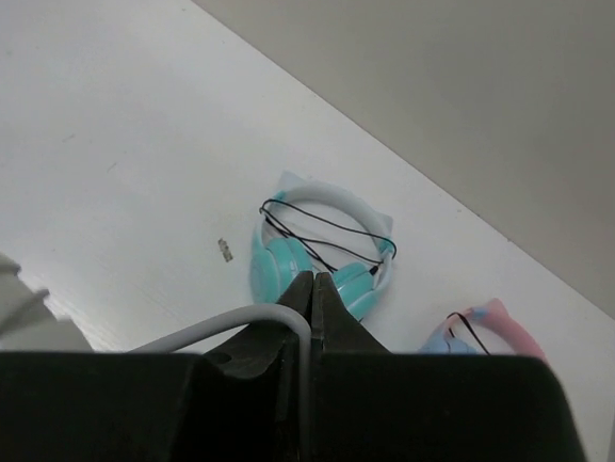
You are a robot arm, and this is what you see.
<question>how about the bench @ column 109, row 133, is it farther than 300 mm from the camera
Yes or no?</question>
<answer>Yes.</answer>
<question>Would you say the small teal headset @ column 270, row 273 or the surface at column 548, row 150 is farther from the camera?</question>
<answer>Of the small teal headset @ column 270, row 273 and the surface at column 548, row 150, the one sitting further away is the surface at column 548, row 150.</answer>
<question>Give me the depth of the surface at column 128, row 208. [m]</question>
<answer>The camera is separated from the surface at column 128, row 208 by 0.505 m.</answer>
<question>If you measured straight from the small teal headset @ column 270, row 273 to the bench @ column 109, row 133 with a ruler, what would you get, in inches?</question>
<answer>distance from the small teal headset @ column 270, row 273 to the bench @ column 109, row 133 is roughly 11.4 in</answer>
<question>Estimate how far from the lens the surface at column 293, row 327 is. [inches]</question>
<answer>The surface at column 293, row 327 appears at a camera distance of 3.6 in.</answer>
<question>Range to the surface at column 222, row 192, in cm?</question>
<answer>Relative to the camera, the surface at column 222, row 192 sits at a depth of 54.8 cm.</answer>
